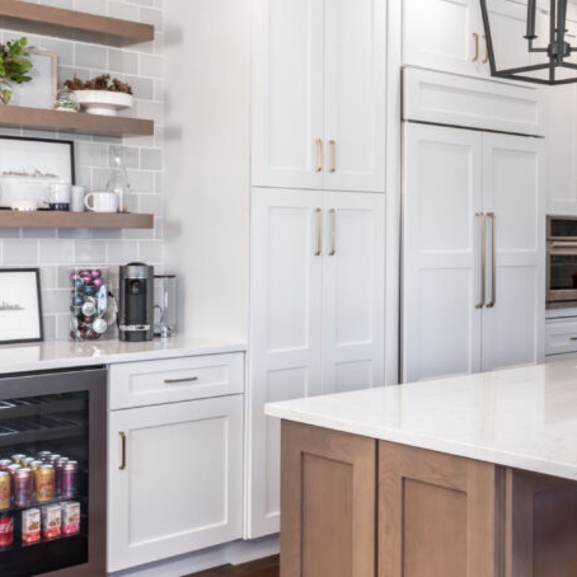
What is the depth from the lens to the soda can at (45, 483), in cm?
328.3
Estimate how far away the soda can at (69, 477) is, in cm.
336.1
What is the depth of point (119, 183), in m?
3.97
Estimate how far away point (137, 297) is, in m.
3.83
